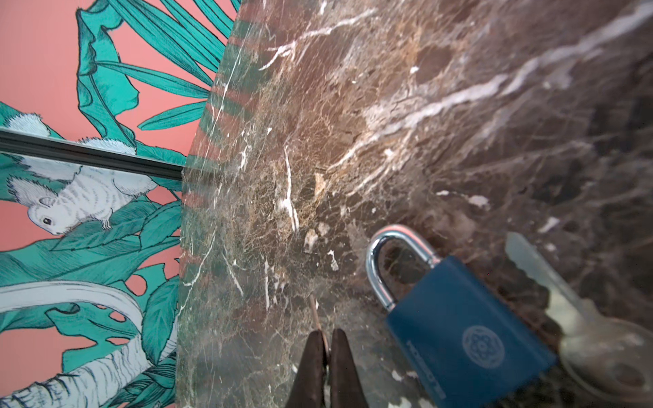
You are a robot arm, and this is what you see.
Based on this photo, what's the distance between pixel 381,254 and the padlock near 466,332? 5 centimeters.
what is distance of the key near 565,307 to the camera 6 centimeters.
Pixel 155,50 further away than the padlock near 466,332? Yes.
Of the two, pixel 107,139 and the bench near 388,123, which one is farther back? Pixel 107,139.
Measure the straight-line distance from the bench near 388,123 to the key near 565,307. 9 centimeters.
